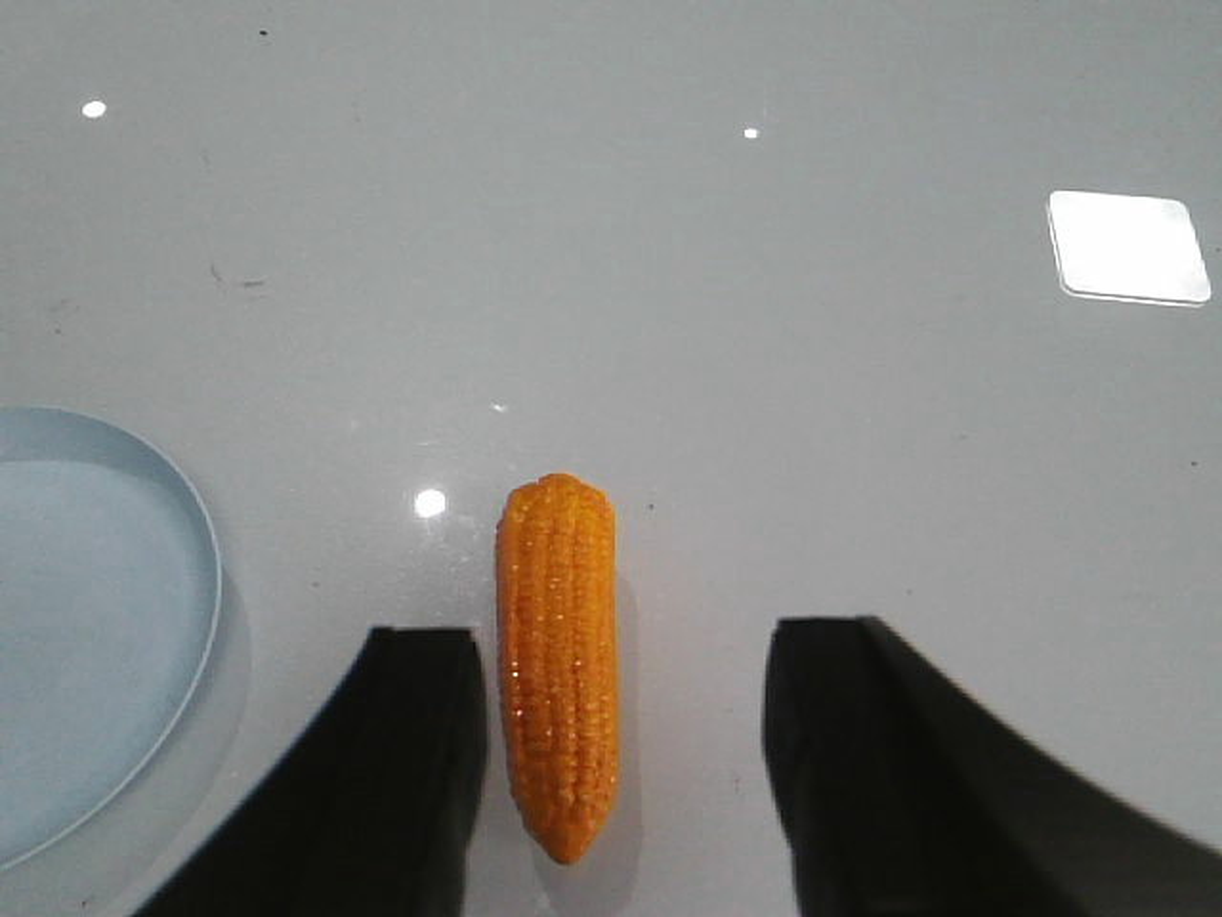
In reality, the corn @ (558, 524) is 4.0 cm wide.
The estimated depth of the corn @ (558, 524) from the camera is 34.8 cm.
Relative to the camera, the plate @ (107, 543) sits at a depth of 39.1 cm.
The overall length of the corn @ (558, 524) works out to 13.6 cm.
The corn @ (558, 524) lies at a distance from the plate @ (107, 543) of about 19.3 cm.
